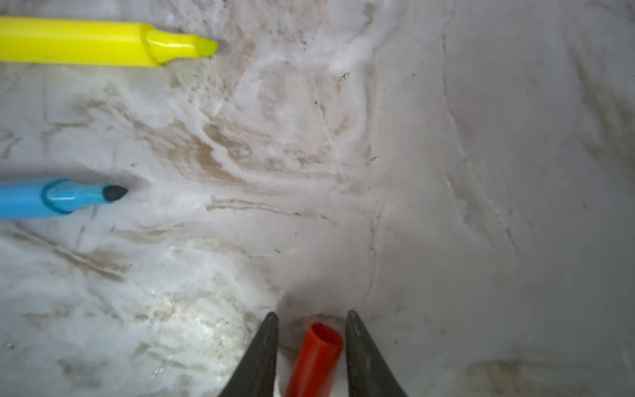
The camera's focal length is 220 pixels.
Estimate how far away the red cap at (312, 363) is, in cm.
8.5
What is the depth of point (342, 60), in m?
0.10
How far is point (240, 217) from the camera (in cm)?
9.9
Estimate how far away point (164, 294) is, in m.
0.10
